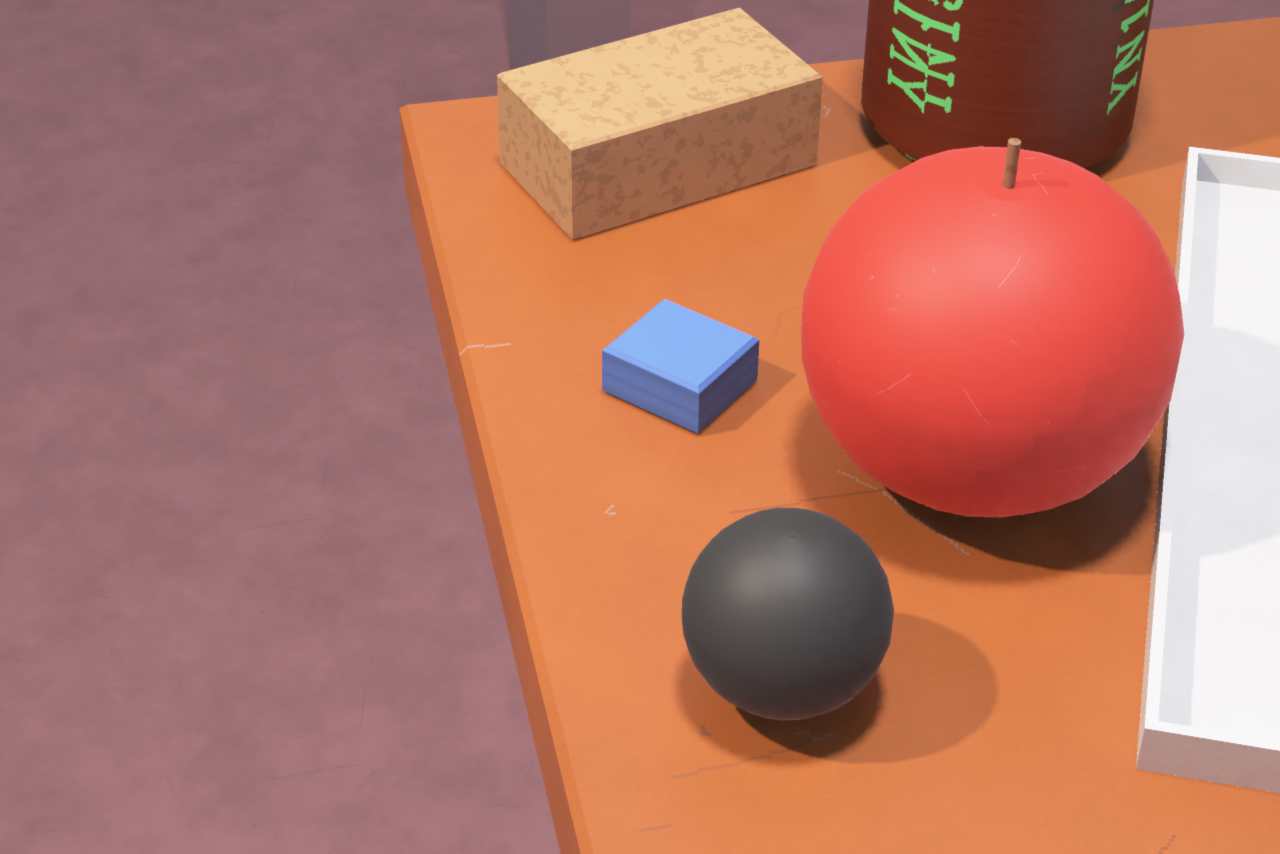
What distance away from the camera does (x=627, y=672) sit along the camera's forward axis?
0.447 metres

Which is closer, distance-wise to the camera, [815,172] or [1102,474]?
[1102,474]

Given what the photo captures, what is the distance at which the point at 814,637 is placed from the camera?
41.2 cm

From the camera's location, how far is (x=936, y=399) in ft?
1.446

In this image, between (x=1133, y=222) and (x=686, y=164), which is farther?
(x=686, y=164)

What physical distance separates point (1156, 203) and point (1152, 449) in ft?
0.321

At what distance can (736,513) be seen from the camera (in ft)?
1.585

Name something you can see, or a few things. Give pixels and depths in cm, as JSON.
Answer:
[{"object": "block", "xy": [680, 365], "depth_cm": 50.1}, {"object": "box", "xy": [658, 121], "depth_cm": 55.2}]

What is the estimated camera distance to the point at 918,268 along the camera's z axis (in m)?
0.442

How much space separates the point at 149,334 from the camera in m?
2.082

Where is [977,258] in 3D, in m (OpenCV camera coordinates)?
(0.065, -0.032, 0.439)

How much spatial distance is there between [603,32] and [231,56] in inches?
20.00

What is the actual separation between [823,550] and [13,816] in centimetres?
133.9

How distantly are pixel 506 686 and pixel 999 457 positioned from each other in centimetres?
132.4

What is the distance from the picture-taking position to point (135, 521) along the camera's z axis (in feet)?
6.185

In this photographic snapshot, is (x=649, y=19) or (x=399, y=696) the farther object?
(x=649, y=19)

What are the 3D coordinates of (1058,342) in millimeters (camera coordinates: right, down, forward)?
(79, -16, 436)

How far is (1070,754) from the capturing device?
431mm
